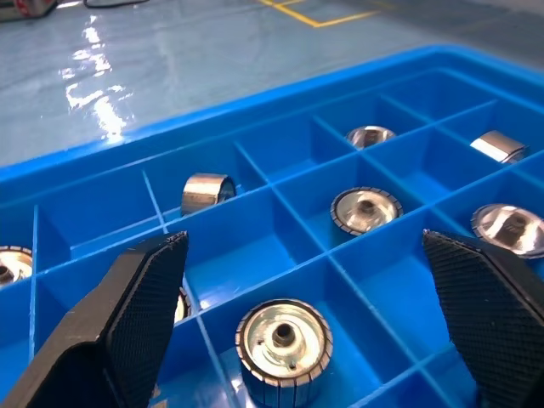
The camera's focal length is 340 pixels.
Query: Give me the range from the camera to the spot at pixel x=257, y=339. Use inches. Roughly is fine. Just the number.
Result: 5
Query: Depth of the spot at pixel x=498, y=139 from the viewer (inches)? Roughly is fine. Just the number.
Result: 8
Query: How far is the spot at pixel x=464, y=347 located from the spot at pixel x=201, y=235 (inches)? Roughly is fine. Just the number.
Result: 5
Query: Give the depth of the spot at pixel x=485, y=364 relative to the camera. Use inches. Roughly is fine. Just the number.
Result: 3
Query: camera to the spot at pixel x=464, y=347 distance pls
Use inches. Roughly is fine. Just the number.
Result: 3
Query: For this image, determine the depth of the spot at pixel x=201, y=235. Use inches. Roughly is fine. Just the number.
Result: 7
